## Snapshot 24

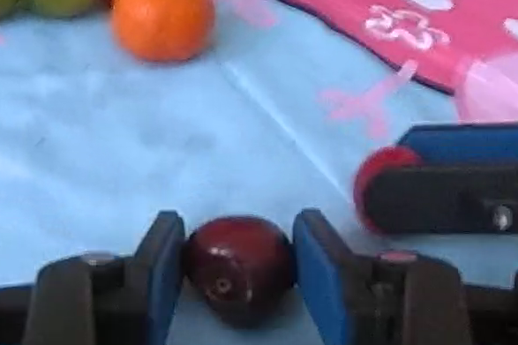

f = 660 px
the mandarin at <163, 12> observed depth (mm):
231
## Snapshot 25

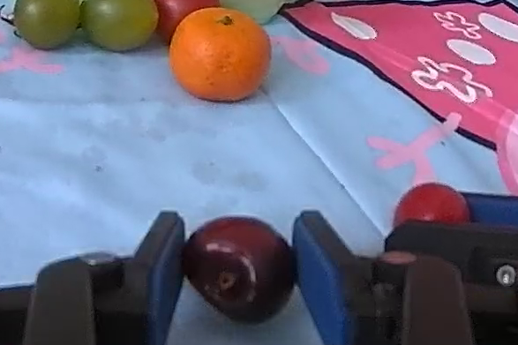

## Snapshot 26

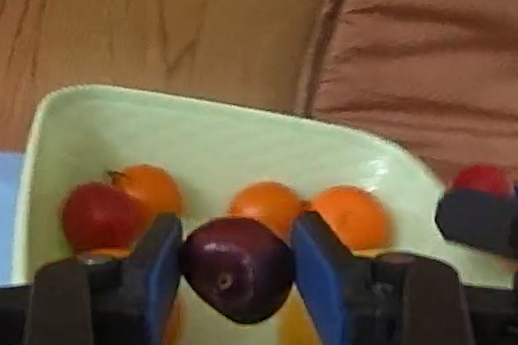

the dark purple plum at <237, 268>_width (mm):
26
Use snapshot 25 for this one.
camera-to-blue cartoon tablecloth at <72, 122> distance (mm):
219
